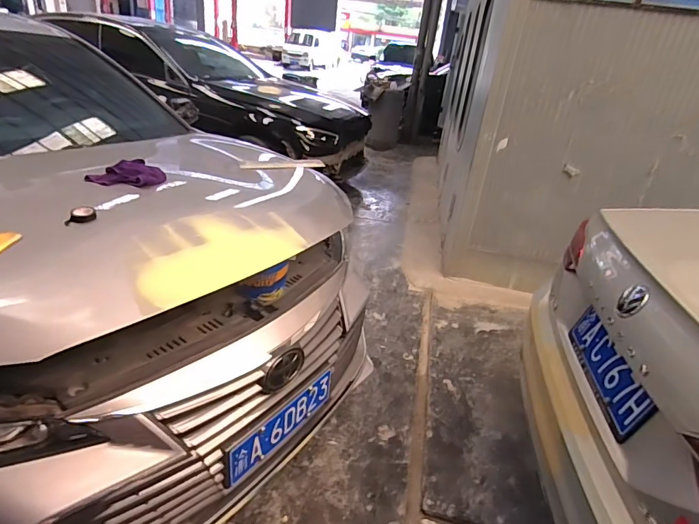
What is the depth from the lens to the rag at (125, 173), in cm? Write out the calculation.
Edge pixels: (84, 176), (166, 176)
Actual span across the view ≈ 25.9 cm
Apparent span = 166 − 84 = 82 px
Focal length ≈ 430 px
Distance = focal length × actual span / apparent span = 430 × 25.9 / 82 = 135.8 cm
